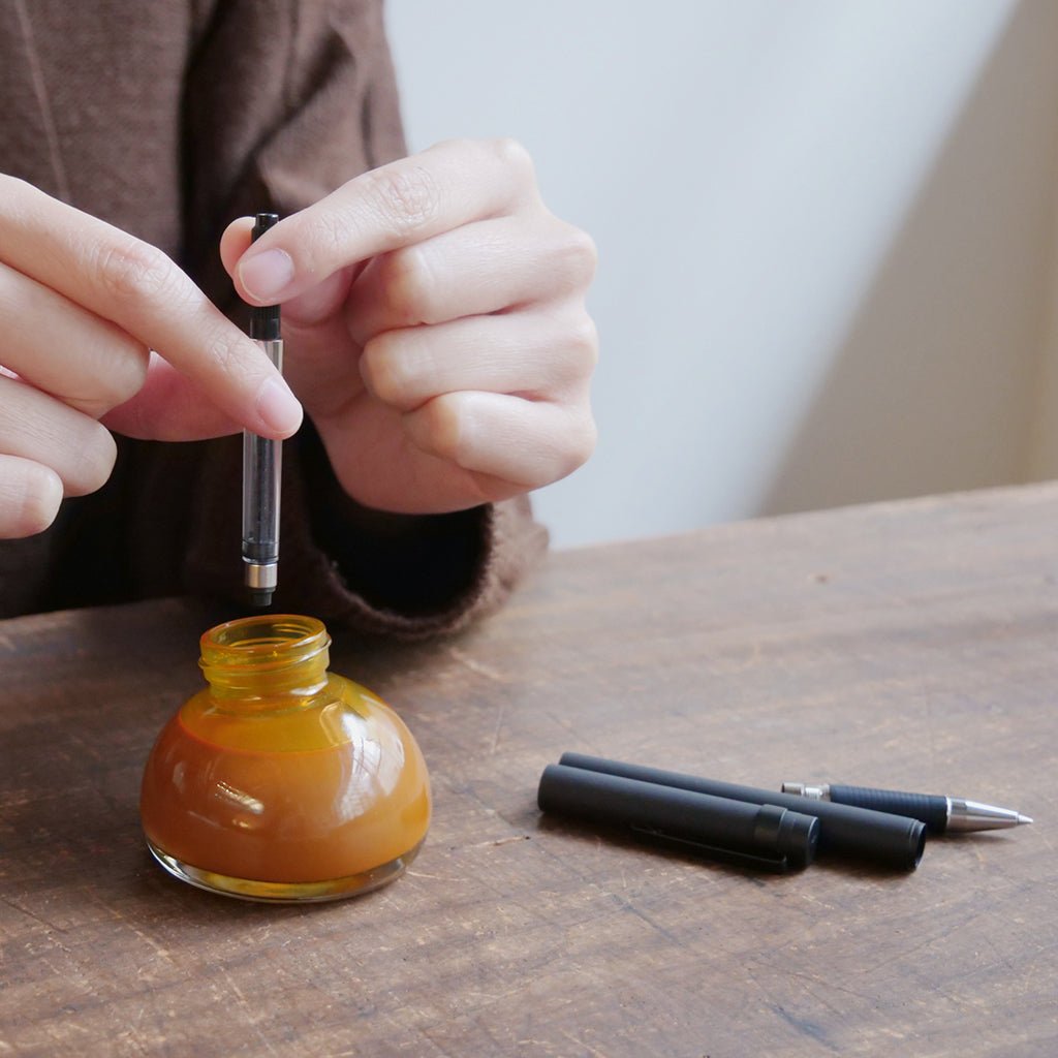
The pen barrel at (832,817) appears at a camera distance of 36.4 centimetres.
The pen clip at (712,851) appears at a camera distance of 36.5 centimetres.
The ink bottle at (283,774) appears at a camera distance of 34.5 centimetres.
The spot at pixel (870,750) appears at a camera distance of 40.9 centimetres.
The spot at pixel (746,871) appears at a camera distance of 36.0 centimetres.
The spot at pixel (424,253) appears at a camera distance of 40.9 centimetres.
